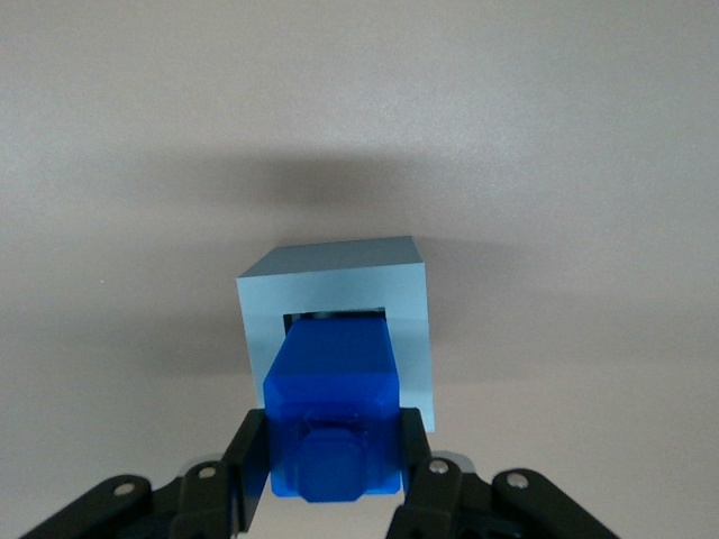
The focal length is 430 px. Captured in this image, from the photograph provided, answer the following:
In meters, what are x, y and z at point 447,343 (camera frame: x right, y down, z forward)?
(0.056, 0.049, 0.292)

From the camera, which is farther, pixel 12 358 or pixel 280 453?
pixel 12 358

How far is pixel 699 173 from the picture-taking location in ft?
0.865

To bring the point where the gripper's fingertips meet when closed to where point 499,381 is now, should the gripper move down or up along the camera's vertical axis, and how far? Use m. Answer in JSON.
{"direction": "down", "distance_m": 0.023}

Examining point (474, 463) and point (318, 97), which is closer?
point (318, 97)

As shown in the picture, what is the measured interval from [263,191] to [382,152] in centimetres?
7.9

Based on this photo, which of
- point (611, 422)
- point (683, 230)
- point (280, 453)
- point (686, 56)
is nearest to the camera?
point (280, 453)

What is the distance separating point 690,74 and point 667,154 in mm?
46

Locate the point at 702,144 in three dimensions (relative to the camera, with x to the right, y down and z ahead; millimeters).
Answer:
(205, -76, 260)

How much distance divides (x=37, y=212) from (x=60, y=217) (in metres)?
0.015

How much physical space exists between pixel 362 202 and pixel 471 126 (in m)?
0.081

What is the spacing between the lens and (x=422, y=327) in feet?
0.692

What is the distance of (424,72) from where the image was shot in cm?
25.5

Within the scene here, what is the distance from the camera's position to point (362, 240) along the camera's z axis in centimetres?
27.6

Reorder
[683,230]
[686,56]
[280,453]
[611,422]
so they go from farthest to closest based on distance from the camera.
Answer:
[611,422] → [683,230] → [686,56] → [280,453]

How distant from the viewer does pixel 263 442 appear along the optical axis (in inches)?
5.31

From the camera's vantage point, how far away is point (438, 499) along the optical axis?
9.2 cm

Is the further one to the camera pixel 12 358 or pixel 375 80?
pixel 12 358

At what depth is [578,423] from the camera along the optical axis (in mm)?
303

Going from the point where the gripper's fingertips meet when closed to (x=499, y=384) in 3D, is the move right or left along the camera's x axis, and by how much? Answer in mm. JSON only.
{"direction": "right", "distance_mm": 103}

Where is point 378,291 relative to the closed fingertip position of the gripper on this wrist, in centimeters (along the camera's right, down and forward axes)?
(1.6, -4.3, 5.0)

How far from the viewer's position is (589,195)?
0.880ft

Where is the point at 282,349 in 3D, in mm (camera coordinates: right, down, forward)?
(-32, 31, 170)

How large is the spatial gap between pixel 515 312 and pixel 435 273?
60 mm

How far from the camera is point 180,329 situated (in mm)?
296

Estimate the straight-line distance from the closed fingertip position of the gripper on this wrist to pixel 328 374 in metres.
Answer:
0.021

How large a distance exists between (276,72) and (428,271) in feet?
0.504
